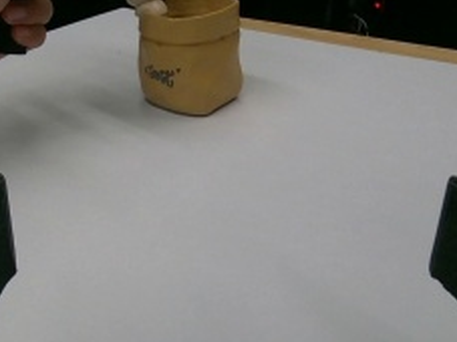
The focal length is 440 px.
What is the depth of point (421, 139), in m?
0.28
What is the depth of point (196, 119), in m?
0.34
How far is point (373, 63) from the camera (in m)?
0.40
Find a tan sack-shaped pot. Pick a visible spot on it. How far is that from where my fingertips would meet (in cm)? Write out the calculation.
Where the fingertips would meet: pixel (216, 198), depth ≈ 11.2 cm
Tan sack-shaped pot: pixel (190, 71), depth ≈ 32.1 cm
Forward = object depth − fingertip depth = 32.1 − 11.2 = 20.9 cm
Right of the fingertips ≈ -0.3 cm
Down from the fingertips ≈ -8.1 cm
Distance = √(forward² + right² + down²) = √(20.9² + (-0.3)² + (-8.1)²) = 22.4 cm
